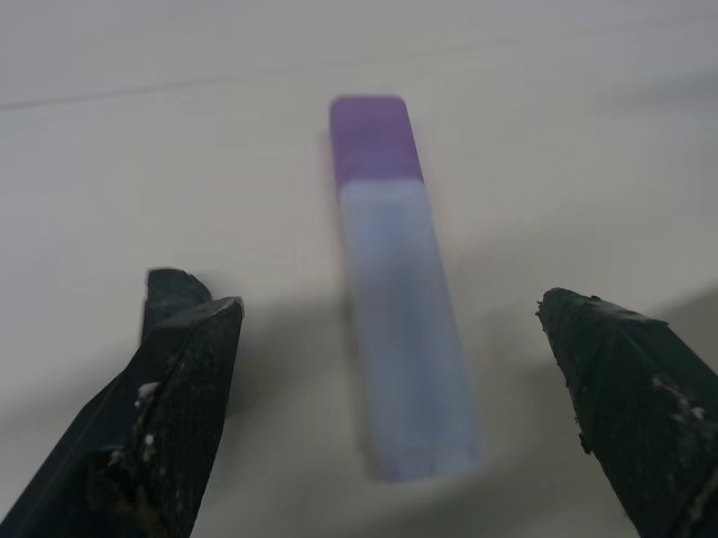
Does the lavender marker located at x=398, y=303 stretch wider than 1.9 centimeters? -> Yes.
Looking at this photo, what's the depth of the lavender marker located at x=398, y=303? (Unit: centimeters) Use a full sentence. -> From the viewpoint of this photo, the lavender marker located at x=398, y=303 is 11.6 centimeters away.
